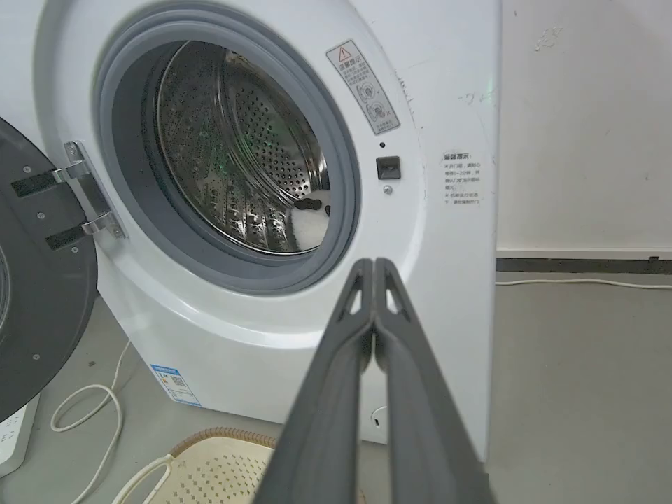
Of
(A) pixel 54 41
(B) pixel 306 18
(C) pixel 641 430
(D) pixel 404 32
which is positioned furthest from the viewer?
(C) pixel 641 430

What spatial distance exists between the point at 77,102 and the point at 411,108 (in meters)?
0.419

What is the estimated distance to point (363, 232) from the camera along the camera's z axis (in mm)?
391

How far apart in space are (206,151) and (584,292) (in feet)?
2.849

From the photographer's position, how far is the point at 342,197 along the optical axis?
1.231ft

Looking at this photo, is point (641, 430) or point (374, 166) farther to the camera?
point (641, 430)

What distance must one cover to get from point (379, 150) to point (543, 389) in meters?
0.555

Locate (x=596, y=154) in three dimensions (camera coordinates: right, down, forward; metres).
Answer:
(0.563, -0.214, 0.698)

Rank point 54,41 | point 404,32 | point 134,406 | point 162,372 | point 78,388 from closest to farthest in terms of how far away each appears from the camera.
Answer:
point 404,32 → point 54,41 → point 162,372 → point 134,406 → point 78,388

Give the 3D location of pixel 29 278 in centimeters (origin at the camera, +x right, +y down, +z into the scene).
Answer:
(-39.8, 3.5, 46.8)

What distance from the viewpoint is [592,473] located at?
0.459 m

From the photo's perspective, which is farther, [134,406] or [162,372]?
[134,406]

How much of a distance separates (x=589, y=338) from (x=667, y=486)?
291 mm

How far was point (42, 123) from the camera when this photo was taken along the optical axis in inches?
18.69

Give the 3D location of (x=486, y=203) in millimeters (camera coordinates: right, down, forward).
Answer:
(138, -45, 306)

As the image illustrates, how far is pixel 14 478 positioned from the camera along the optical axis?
2.255 feet

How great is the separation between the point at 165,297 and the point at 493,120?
1.743 ft

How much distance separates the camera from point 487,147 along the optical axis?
28.5 cm

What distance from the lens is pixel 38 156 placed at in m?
0.468

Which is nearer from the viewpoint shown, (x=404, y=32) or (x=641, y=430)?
(x=404, y=32)

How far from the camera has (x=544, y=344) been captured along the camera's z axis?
2.192ft

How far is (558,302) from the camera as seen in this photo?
2.465 ft

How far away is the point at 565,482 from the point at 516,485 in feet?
0.241
